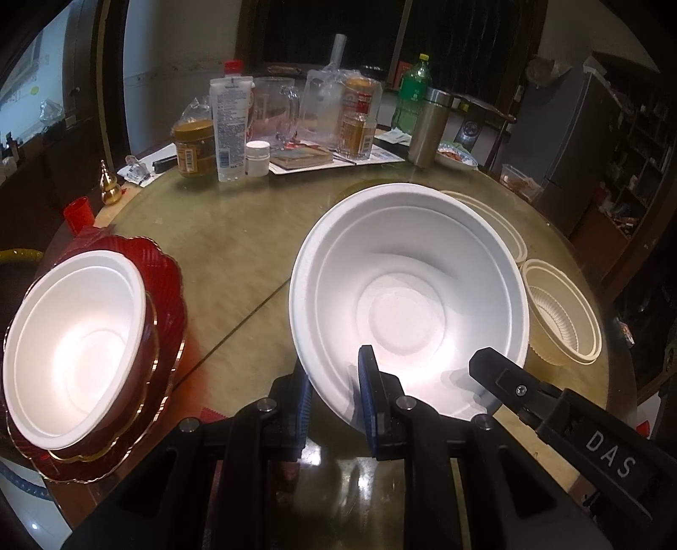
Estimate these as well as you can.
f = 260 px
distance camera to the table near 237,237 (cm): 29.7
the steel flask near 427,131 range from camera (cm): 45.5
estimated depth of the white foam bowl near 406,296 (cm): 15.6
est. distance the table near 237,237 to the white foam bowl near 406,296 (cm): 22.5
pixel 446,300 range from camera (cm): 15.6
depth order the green bottle near 413,93 vs pixel 332,399 - farther: green bottle near 413,93
